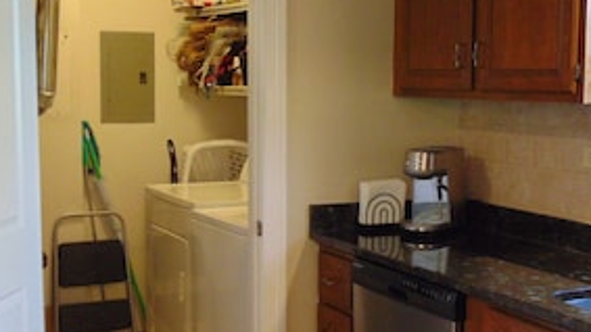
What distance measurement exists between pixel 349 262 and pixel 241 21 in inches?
77.4

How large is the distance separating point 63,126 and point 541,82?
284cm

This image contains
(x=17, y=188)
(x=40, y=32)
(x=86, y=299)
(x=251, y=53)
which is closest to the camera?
(x=17, y=188)

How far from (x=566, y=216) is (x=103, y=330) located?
263 centimetres

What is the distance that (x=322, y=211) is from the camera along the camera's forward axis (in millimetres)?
3490

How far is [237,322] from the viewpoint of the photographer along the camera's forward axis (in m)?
3.69

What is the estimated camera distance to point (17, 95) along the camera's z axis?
113 inches

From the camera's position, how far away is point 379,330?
121 inches

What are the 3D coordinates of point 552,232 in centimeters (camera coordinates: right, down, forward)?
(86, 22, 319)

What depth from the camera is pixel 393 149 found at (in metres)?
3.61

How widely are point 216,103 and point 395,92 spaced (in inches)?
75.8

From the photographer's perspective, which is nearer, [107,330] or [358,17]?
[358,17]

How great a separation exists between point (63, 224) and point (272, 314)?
1865 millimetres

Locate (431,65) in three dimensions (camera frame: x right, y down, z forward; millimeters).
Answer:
(474, -349, 3335)

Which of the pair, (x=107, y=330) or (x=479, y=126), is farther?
(x=107, y=330)

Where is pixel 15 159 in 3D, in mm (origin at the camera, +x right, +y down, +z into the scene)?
(-833, -18, 2852)

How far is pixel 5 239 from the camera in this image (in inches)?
110

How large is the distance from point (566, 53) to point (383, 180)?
987 millimetres

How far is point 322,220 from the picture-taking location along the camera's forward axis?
3487 mm

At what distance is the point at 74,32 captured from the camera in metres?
4.94

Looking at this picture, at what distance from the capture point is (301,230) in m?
3.47

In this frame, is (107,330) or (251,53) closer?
(251,53)

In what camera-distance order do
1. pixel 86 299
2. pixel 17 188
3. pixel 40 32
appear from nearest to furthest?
pixel 17 188
pixel 40 32
pixel 86 299
